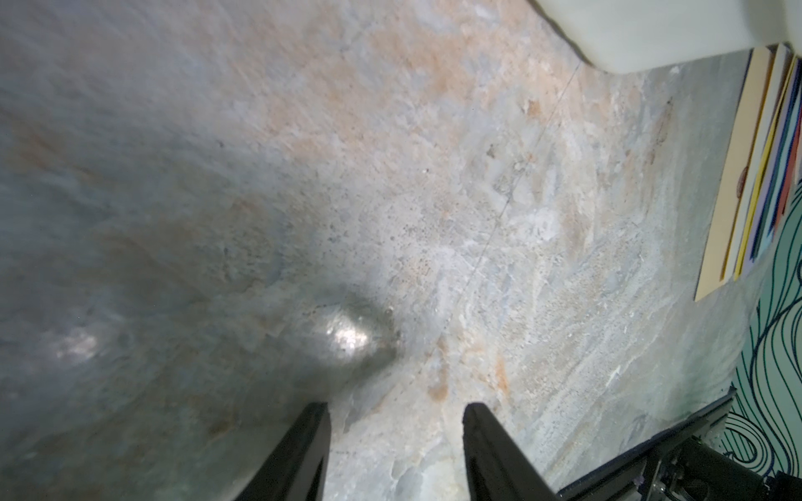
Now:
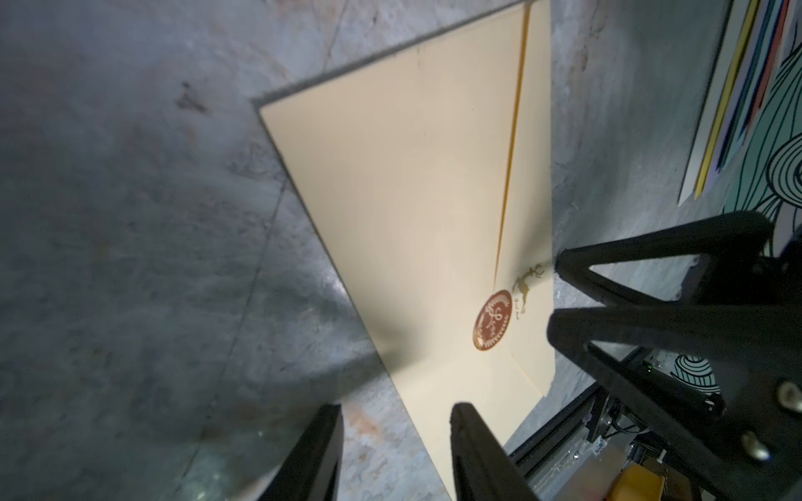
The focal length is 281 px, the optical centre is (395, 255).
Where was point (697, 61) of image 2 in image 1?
[727, 169]
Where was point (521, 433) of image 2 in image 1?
[587, 463]
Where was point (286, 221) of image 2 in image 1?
[502, 219]
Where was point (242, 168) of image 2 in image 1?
[494, 186]
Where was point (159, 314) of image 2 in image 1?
[446, 254]
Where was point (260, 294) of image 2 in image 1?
[481, 258]
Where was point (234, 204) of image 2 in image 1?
[487, 204]
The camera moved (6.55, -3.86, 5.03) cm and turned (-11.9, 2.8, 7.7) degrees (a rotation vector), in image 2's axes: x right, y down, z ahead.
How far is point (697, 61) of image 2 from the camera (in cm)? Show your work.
In image 1: (727, 169)
Lens distortion: small, but non-square pixels can throw off triangulation
Estimated depth ≈ 19.8 cm
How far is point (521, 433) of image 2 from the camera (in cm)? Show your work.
In image 1: (587, 463)
Lens distortion: small, but non-square pixels can throw off triangulation
Estimated depth ≈ 20.8 cm
